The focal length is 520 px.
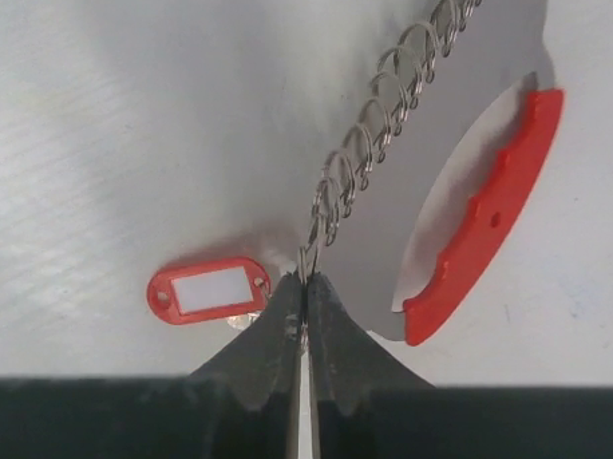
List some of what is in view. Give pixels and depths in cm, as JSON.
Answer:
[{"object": "red-tagged key", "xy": [209, 291], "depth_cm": 20.0}]

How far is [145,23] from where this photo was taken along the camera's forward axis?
0.559ft

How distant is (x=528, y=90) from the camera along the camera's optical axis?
8.12 inches

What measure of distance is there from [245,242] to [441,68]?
0.322 feet

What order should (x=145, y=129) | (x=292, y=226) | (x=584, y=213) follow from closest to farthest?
1. (x=145, y=129)
2. (x=292, y=226)
3. (x=584, y=213)

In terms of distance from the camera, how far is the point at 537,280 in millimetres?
234

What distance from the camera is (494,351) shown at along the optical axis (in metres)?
0.241

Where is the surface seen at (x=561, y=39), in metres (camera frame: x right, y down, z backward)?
(0.101, -0.075, -0.203)

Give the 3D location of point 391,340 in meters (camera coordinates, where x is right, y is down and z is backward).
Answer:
(0.036, 0.047, -0.223)

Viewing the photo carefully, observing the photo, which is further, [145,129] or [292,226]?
[292,226]

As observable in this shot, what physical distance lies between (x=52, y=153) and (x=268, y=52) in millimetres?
81

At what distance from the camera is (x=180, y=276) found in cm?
19.4

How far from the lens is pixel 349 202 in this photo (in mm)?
200

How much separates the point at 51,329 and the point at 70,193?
0.174 ft

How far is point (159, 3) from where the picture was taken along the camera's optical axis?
0.169 meters

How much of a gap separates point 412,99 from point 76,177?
0.406 ft

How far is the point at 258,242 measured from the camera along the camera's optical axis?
0.659ft

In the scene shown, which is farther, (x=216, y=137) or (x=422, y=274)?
(x=422, y=274)
